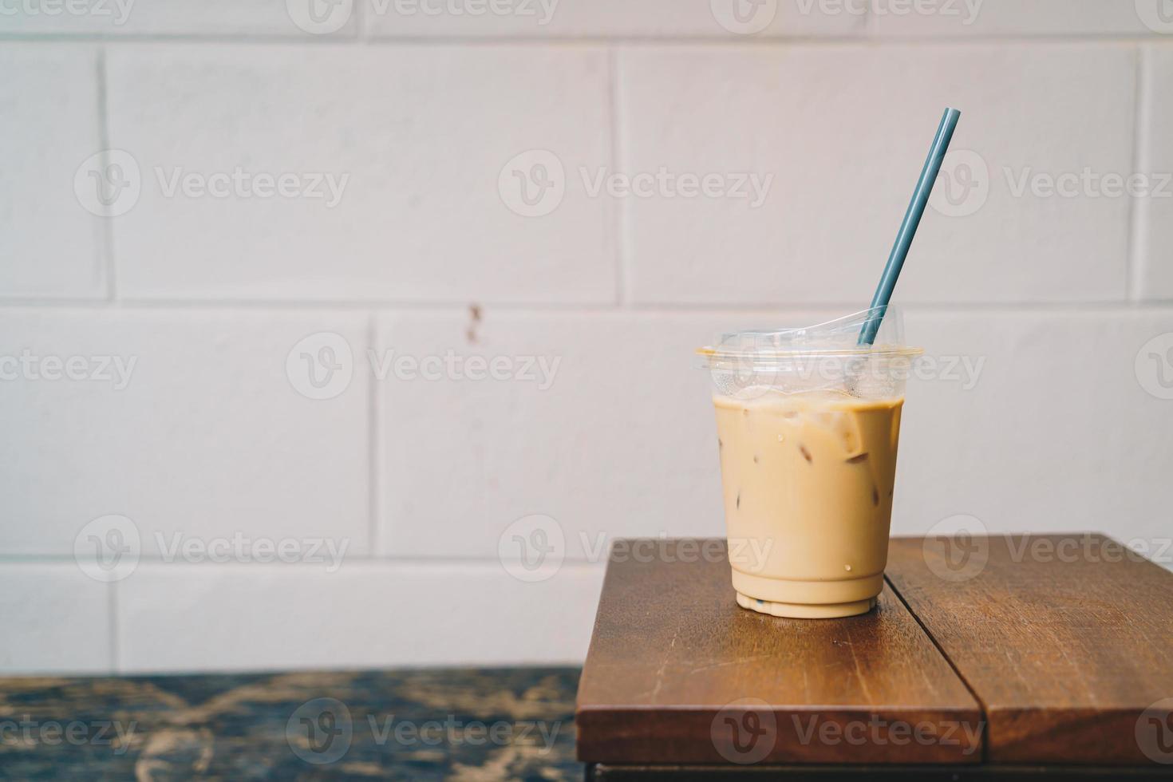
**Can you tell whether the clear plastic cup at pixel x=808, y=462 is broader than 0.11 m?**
No.

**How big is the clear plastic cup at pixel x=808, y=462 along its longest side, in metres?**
That's around 0.128 m.

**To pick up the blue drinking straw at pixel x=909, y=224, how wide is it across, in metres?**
Probably around 0.006 m.

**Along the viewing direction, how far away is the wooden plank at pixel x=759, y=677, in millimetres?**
619 mm.

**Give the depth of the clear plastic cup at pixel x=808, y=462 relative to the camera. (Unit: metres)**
Estimated at 0.676 m.

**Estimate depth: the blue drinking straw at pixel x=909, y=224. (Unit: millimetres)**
Approximately 687 mm.

